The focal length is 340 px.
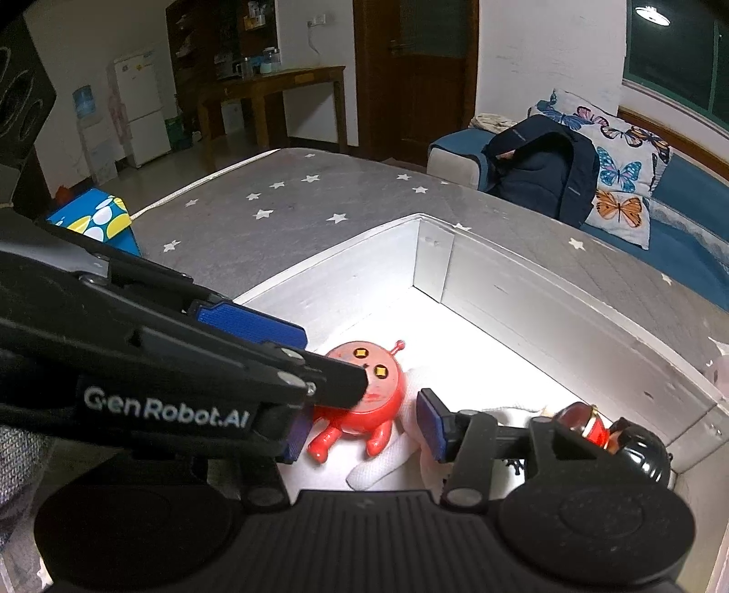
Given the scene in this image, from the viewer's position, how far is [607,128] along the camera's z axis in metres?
0.995

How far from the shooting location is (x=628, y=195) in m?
0.992

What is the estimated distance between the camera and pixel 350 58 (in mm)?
1860

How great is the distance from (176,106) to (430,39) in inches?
133.78

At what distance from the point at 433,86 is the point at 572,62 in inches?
38.53

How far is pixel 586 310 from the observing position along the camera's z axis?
0.567 ft

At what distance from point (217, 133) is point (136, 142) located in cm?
106.5

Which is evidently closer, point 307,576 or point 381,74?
point 307,576

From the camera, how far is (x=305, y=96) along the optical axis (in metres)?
2.279

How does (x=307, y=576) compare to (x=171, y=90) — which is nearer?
(x=307, y=576)

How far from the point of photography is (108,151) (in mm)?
2953

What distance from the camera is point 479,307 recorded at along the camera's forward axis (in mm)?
242

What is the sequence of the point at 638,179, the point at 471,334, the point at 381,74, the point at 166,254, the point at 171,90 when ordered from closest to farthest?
the point at 471,334
the point at 166,254
the point at 638,179
the point at 381,74
the point at 171,90

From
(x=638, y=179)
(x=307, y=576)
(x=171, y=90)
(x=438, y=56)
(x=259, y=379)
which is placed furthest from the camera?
(x=171, y=90)

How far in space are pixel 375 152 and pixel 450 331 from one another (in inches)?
95.43

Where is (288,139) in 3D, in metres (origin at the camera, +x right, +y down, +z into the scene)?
(-0.682, -1.573, 2.689)

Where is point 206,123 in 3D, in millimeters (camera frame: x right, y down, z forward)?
(-1216, -1470, 2085)

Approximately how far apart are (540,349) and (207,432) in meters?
0.216

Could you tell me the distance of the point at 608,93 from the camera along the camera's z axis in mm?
1074

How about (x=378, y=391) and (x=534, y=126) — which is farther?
(x=534, y=126)

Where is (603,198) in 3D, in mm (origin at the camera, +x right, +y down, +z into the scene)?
(939, -463, 1031)

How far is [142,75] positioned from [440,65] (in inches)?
136.37

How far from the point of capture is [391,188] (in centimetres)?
45.5
